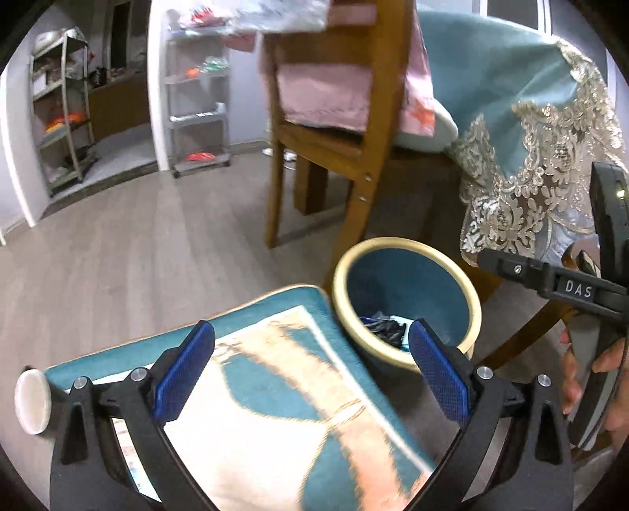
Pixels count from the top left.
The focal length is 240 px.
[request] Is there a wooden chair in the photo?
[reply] Yes, a wooden chair stands near the table.
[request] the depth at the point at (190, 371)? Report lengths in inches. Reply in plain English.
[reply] Estimated at 3.2 inches.
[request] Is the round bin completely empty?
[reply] No, something is inside.
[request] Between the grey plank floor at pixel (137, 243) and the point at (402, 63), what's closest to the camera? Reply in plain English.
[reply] The point at (402, 63) is the nearer one.
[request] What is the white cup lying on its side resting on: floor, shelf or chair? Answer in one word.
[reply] Floor
